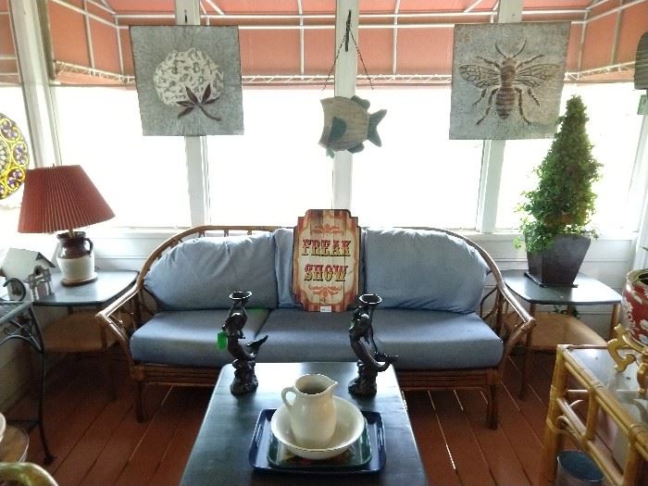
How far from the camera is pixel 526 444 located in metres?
1.99

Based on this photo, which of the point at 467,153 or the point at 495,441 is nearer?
the point at 495,441

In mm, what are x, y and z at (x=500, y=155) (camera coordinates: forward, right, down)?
(2635, 1056, -521)

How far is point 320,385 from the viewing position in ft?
4.06

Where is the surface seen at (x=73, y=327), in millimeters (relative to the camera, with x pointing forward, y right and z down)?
(2377, -1352, 455)

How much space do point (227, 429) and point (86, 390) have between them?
1436mm

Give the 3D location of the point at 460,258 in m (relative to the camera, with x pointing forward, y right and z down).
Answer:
(2.35, 0.73, 0.08)

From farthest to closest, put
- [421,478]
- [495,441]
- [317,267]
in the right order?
[317,267], [495,441], [421,478]

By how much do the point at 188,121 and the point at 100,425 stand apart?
1657 millimetres

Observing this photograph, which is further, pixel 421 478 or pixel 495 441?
pixel 495 441

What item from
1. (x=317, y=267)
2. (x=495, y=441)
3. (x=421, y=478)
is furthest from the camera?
(x=317, y=267)

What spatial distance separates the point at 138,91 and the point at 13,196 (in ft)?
2.83

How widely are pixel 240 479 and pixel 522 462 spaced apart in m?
1.32

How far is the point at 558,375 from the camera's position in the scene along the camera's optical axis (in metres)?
1.48

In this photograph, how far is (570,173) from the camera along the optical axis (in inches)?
88.4

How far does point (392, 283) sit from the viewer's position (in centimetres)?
234

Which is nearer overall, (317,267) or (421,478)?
(421,478)

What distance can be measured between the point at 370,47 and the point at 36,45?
1.88 metres

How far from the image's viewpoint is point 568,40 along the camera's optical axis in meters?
2.42

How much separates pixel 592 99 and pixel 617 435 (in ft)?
6.94

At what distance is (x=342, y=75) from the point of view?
2.53 m

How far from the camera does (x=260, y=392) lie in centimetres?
157

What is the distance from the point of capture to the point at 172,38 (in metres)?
2.43
